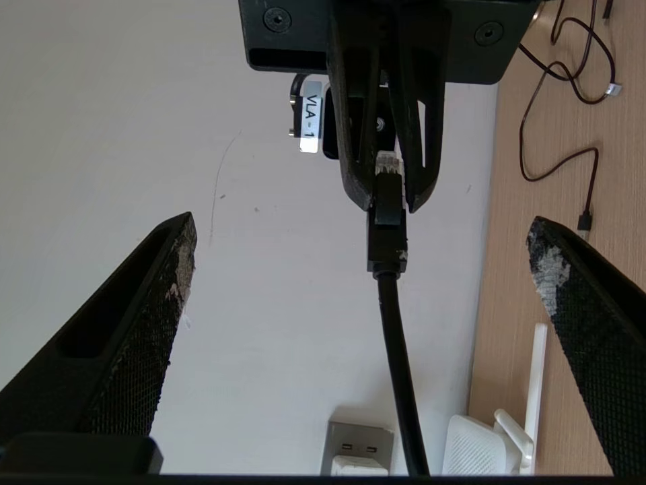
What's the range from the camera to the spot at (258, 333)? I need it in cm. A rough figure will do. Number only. 54
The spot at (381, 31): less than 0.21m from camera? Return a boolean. true
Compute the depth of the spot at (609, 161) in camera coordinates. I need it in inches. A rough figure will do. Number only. 16
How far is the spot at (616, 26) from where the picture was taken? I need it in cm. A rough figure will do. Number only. 45
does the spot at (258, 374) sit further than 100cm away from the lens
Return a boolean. false
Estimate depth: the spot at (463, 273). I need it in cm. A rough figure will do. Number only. 60
